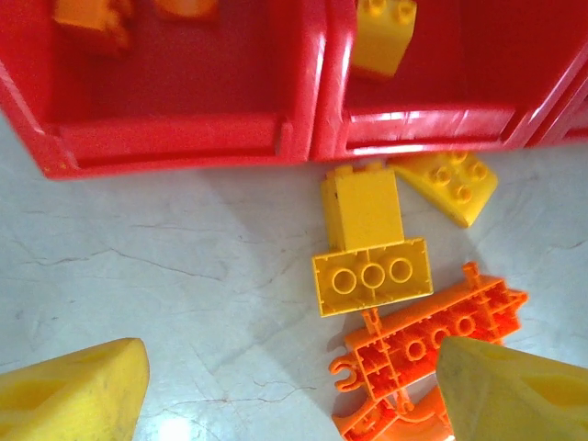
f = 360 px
Input: what is distance of point (310, 121) to the camera
[centimeters] Number only.
Output: 16
Input: Quick one: depth of point (87, 401)? [centimeters] Number only.
Output: 7
Input: Quick one: depth of point (186, 301)? [centimeters] Number only.
Output: 20
Input: Camera-to-point (273, 212) range? [centimeters] Number only.
Output: 20
Input: Give an estimate of the distance between point (186, 301) and point (63, 346). [centimeters] Number only.
Output: 7
Input: Give the depth of point (350, 207) relative to the camera. [centimeters] Number only.
Output: 18
Input: How far is point (63, 346) from where the picture was taken? [centimeters] Number only.
Output: 19
